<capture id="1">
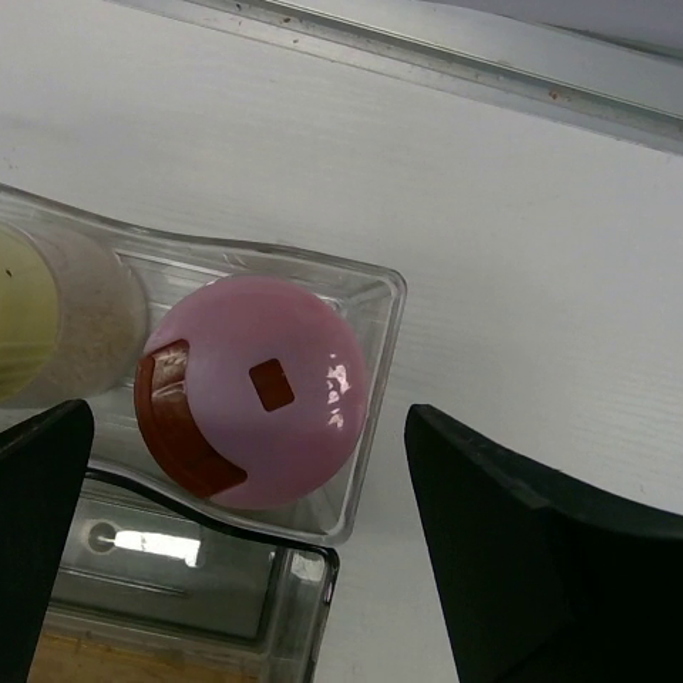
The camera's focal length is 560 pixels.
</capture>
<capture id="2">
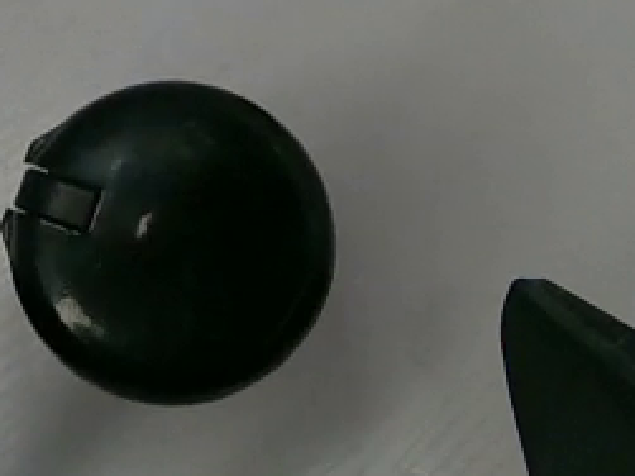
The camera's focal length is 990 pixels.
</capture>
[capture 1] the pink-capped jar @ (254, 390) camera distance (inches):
4.3
